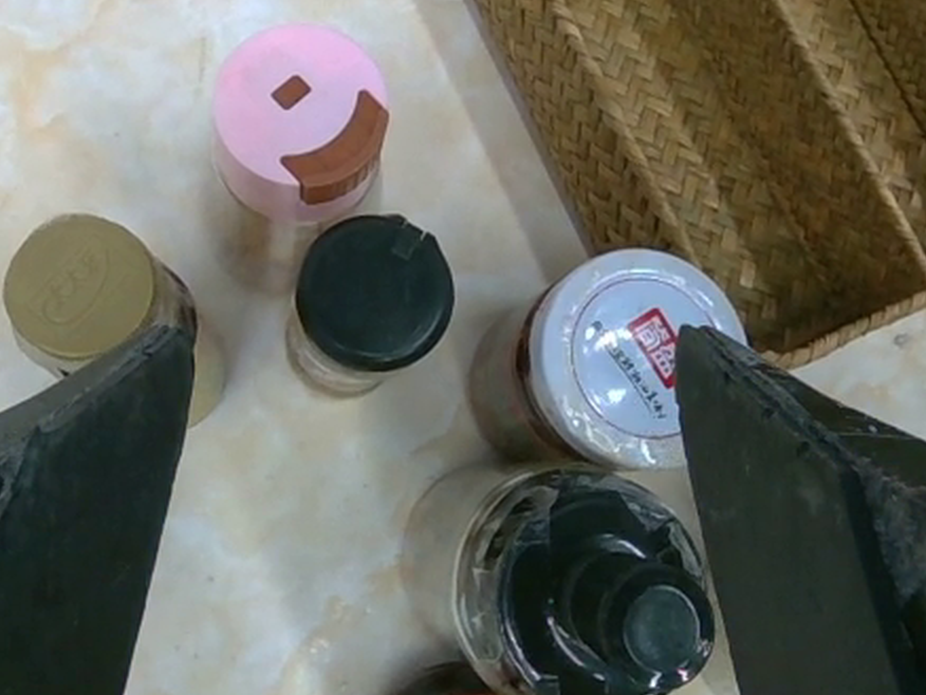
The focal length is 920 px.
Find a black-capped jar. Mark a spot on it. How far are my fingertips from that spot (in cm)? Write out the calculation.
Where the fingertips would meet: at (429, 347), depth ≈ 14.9 cm
Black-capped jar: at (368, 294), depth ≈ 23.3 cm
Forward = object depth - fingertip depth = 23.3 - 14.9 = 8.4 cm
Right of the fingertips ≈ -1.5 cm
Down from the fingertips ≈ -0.2 cm
Straight-line distance = √(forward² + right² + down²) = √(8.4² + (-1.5)² + (-0.2)²) = 8.5 cm
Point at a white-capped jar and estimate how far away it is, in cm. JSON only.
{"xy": [626, 349], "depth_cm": 25.0}
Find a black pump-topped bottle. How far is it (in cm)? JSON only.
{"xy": [593, 592], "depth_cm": 20.2}
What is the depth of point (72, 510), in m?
0.101
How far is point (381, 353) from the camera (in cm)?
23.0
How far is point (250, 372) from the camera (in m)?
0.325
